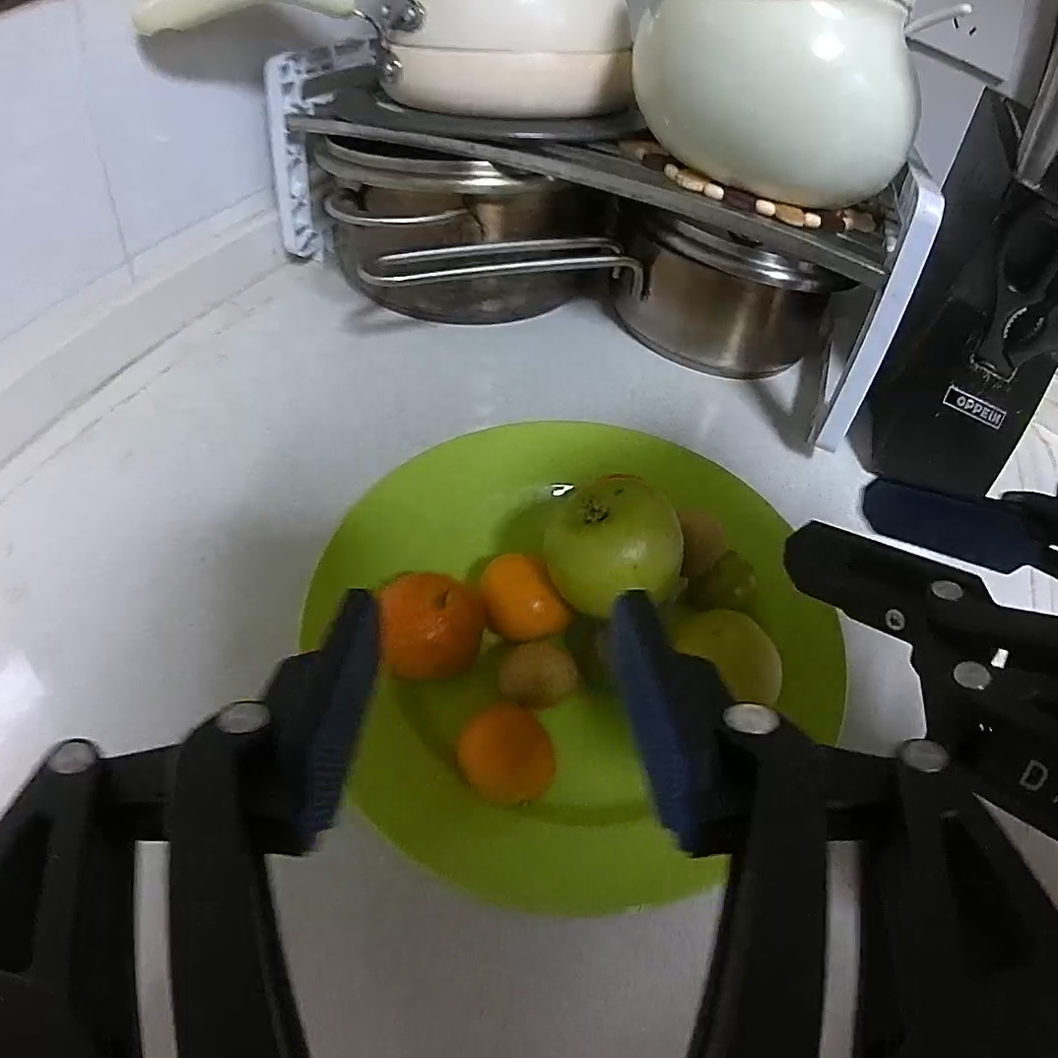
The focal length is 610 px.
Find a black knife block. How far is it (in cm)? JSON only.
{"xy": [995, 312], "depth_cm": 22.2}
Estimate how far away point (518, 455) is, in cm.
28.9
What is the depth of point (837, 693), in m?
0.201
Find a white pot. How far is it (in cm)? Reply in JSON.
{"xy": [781, 88], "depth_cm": 20.6}
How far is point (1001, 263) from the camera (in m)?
0.202
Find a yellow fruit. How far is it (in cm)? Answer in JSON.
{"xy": [733, 655], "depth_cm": 18.1}
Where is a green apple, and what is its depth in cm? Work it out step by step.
Location: (612, 545)
Edges: (542, 561), (682, 528)
Apparent span = sqrt((682 - 542)**2 + (561 - 528)**2) = 144 px
Real span ~ 5.0 cm
Depth = focal length * real span / apparent span = 610 * 5.0 / 144 = 21.2 cm
